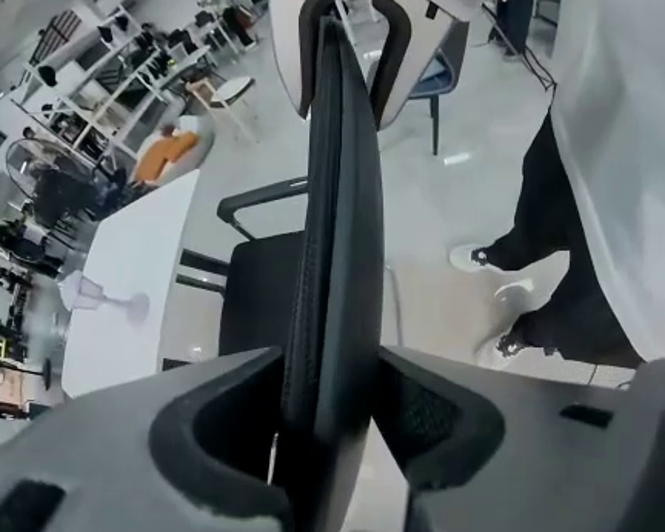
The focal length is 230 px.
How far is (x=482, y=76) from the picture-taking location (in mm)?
1197

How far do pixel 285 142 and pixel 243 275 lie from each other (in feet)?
4.36

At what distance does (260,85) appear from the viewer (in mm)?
2155

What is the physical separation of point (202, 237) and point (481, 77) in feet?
7.88

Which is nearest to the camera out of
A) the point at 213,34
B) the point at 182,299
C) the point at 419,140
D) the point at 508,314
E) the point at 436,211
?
the point at 508,314

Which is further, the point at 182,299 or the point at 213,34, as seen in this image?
the point at 213,34

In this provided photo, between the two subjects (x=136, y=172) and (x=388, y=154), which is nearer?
(x=388, y=154)

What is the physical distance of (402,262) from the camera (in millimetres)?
1046

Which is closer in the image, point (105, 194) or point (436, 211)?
point (436, 211)

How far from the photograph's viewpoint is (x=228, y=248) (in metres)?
1.47

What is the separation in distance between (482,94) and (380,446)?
2.05 metres

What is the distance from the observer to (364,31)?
6.248ft

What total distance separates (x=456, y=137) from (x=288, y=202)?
108.5 centimetres

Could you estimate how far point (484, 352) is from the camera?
81.2 cm

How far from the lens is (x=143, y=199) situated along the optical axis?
619 mm

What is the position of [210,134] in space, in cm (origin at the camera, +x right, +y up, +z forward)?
(-126.6, 133.9, 198.3)

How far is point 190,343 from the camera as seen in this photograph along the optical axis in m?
1.25

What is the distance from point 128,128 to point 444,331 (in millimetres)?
3582

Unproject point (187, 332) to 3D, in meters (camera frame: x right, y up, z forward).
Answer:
(-0.887, -0.434, 1.283)

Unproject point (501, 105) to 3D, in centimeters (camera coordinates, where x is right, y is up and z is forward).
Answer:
(109.7, 98.6, 109.2)

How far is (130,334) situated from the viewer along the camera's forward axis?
0.43 metres

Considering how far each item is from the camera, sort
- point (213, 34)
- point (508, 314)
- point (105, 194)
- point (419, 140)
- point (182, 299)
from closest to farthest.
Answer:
point (508, 314)
point (419, 140)
point (182, 299)
point (105, 194)
point (213, 34)

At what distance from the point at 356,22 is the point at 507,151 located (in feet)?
9.11
